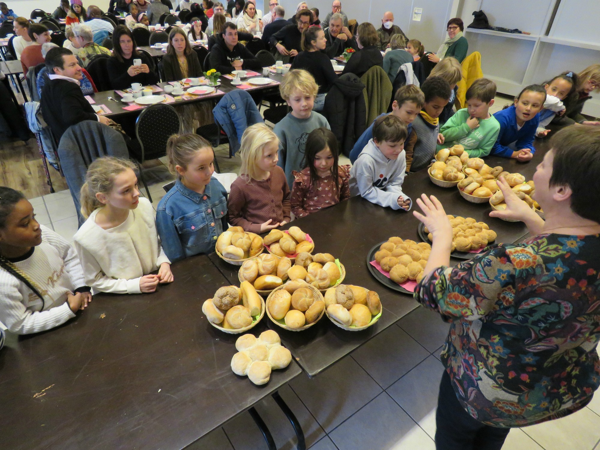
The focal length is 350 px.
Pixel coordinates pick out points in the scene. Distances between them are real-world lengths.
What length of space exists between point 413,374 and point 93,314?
1632mm

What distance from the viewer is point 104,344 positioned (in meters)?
1.14

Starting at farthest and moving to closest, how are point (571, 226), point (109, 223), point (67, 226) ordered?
point (67, 226), point (109, 223), point (571, 226)

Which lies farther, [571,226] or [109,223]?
[109,223]

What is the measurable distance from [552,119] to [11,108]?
600 centimetres

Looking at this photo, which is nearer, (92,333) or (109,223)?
(92,333)

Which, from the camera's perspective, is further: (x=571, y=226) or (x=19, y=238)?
(x=19, y=238)

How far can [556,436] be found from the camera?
1681 mm

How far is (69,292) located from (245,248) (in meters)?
0.70

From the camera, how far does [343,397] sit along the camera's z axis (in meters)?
1.81

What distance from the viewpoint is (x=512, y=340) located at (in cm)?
87

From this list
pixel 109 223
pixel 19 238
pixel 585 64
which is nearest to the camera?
pixel 19 238

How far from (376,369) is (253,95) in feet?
11.1

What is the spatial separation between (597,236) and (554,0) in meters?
6.98

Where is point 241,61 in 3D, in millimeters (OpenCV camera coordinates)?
(-767, -2137, 4516)

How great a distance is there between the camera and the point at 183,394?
102 centimetres

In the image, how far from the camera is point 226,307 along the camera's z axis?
119 centimetres

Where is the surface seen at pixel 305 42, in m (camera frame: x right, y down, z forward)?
(0.06, -1.97, 3.73)

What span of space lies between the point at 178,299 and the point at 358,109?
3.19 m

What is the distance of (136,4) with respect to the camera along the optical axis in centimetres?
845

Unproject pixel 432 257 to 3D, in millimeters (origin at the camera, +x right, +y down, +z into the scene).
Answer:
(400, 98, 1044)

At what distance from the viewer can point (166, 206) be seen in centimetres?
159

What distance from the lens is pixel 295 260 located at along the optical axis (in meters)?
1.44
